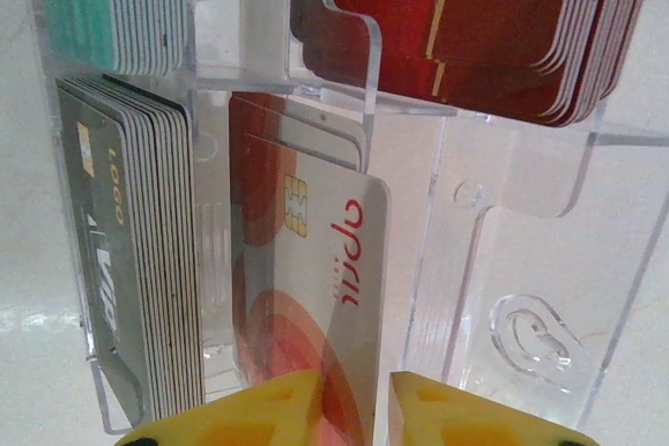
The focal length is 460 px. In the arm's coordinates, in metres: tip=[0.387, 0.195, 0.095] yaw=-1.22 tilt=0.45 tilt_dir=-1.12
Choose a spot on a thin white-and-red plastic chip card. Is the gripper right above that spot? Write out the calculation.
Thin white-and-red plastic chip card: at (318, 288)
Where the gripper would land: (356, 392)
Gap right in the image ≈ -0.006 m
Gap up in the image ≈ 0.024 m
Image right, in the arm's axes = (cos(yaw), sin(yaw)) = (cos(-1.22), sin(-1.22)) = (0.344, -0.939)
Image up, in the arm's axes = (-sin(yaw), cos(yaw)) = (0.939, 0.344)
Move = gap right * image right + gap up * image up = -0.006 * (0.344, -0.939) + 0.024 * (0.939, 0.344) = (0.020, 0.014) m
Goal = tip + move = (0.387, 0.195) + (0.020, 0.014) = (0.407, 0.209) m
Length of the move = sqrt(0.020^2 + 0.014^2) = 0.024 m
Lined up (within 0.02 m)? 0.024 >= 0.02, so no
